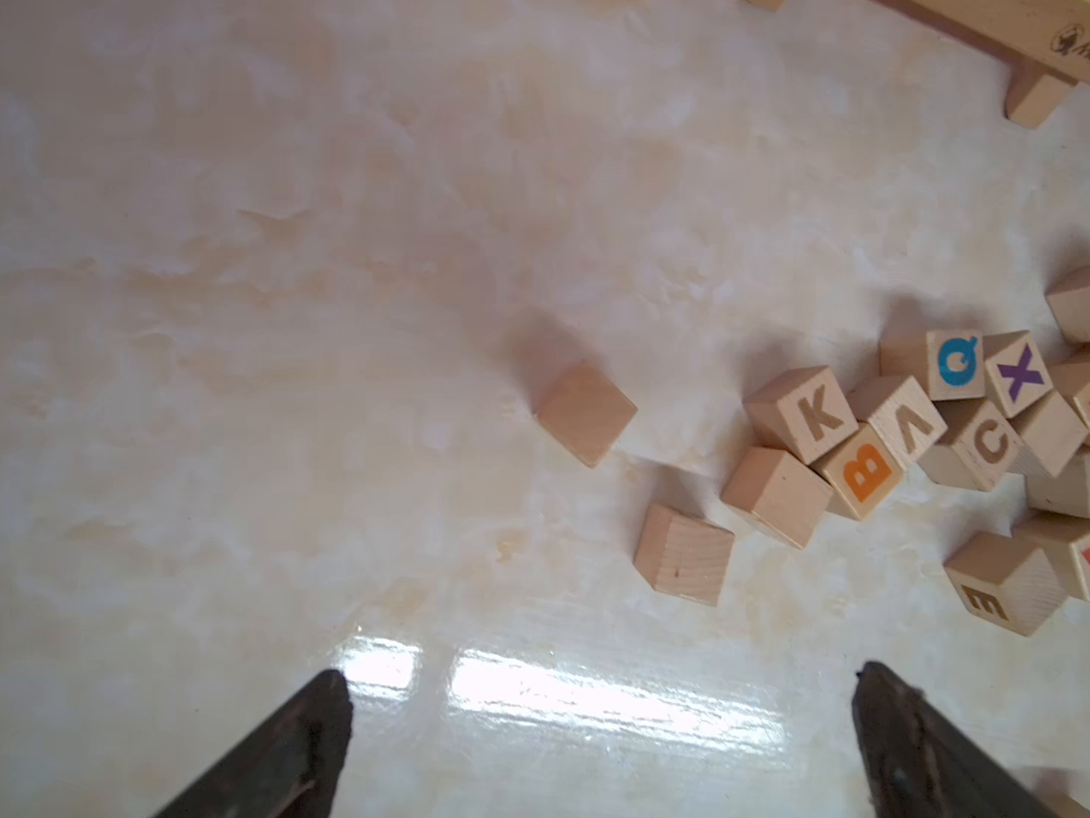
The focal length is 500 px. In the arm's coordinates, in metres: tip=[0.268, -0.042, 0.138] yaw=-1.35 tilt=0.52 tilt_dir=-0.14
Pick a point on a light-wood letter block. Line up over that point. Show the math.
Light-wood letter block: pixel (798, 408)
Going straight down, the gripper lands at: (538, 535)
Error right in the image ≈ 0.107 m
Error up in the image ≈ 0.052 m
Image right, in the arm's axes = (cos(yaw), sin(yaw)) = (cos(-1.35), sin(-1.35)) = (0.219, -0.976)
Image up, in the arm's axes = (-sin(yaw), cos(yaw)) = (0.976, 0.219)
Move = error right × image right + error up × image up = 0.107 × (0.219, -0.976) + 0.052 × (0.976, 0.219) = (0.074, -0.093) m
New position = tip + move = (0.268, -0.042) + (0.074, -0.093) = (0.342, -0.135) m
Distance to move = √(0.074² + (-0.093)²) = 0.119 m
Lined up already (within 0.02 m)? 0.119 ≥ 0.02, so no
